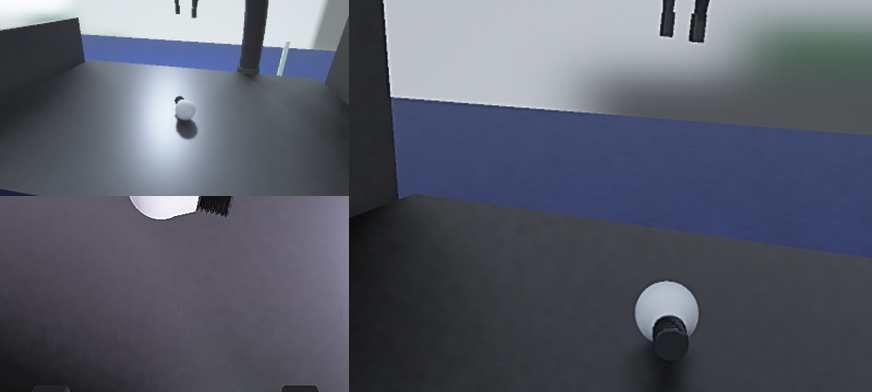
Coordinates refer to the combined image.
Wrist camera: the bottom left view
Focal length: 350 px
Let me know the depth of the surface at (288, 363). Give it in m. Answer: 0.398 m.
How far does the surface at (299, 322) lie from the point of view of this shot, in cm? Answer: 36.8 cm.
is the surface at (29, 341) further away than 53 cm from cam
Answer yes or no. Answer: No.
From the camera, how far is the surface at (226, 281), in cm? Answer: 34.9 cm.
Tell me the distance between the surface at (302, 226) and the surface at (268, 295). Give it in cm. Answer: 7.6 cm.
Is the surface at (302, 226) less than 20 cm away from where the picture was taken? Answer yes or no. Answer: No.
